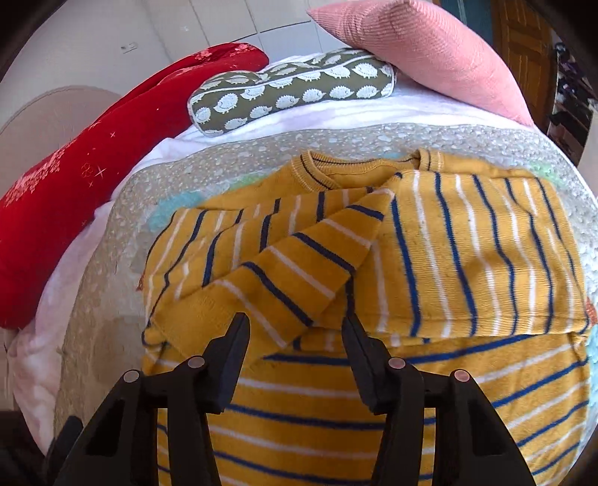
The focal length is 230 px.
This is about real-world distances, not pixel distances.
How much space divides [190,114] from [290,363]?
1.450 feet

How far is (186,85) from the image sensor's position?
1.471ft

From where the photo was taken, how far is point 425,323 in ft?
0.394

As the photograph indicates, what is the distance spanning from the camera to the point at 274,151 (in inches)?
10.87

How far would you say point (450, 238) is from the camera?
0.142 m

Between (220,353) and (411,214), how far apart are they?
159 millimetres

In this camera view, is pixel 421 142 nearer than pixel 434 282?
No

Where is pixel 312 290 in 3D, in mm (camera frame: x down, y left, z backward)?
(21, -11, -143)

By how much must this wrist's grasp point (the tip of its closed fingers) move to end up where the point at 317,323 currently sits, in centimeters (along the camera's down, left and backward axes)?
(0.5, -1.3, -1.0)

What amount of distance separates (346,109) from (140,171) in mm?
393

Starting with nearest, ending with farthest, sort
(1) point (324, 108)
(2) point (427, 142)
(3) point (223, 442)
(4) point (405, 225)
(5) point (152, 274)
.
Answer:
(3) point (223, 442) → (4) point (405, 225) → (5) point (152, 274) → (2) point (427, 142) → (1) point (324, 108)

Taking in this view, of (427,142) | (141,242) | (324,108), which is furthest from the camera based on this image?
(324,108)

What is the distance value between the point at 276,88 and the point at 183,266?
34.5 cm

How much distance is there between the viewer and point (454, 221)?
0.472 ft

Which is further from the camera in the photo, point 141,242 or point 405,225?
point 141,242

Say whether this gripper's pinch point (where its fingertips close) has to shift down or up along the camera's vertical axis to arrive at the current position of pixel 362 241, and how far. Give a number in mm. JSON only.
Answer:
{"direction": "up", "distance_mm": 47}

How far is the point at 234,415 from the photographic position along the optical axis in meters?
0.125

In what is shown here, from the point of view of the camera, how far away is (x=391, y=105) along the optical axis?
316 mm

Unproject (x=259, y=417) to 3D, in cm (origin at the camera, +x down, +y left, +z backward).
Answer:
(10.3, 2.3, -12.1)

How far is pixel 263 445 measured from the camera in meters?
0.109

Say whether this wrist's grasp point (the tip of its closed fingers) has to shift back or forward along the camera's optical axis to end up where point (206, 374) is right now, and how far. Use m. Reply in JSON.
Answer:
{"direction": "back", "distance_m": 0.056}

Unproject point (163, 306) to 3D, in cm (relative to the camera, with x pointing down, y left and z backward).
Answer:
(3.7, 10.0, -15.1)

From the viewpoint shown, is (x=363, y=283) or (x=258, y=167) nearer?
(x=363, y=283)

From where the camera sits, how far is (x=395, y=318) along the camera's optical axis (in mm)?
127

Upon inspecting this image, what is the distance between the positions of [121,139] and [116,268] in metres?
0.338

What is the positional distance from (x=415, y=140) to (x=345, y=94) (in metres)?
0.188

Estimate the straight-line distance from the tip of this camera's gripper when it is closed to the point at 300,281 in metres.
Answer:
0.028
